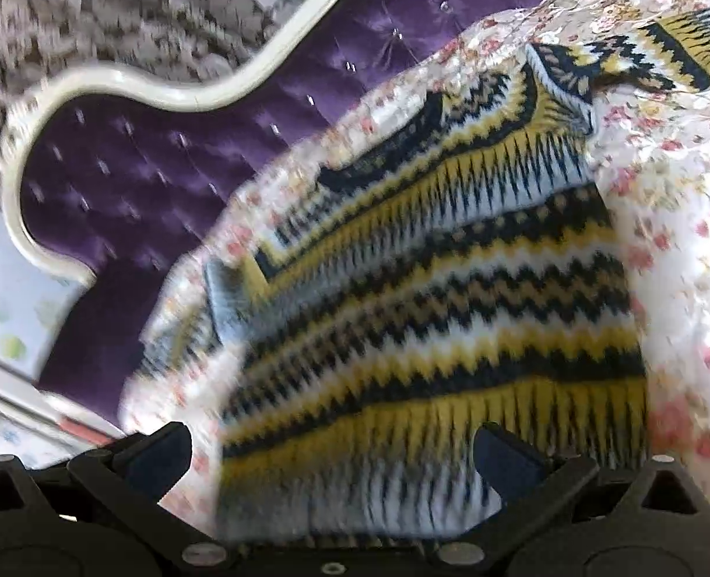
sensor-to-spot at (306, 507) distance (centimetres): 26.8
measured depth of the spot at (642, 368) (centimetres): 18.0
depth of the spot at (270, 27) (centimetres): 61.6
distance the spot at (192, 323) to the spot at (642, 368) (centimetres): 56.8
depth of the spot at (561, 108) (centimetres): 28.8
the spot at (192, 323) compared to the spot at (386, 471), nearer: spot at (386, 471)
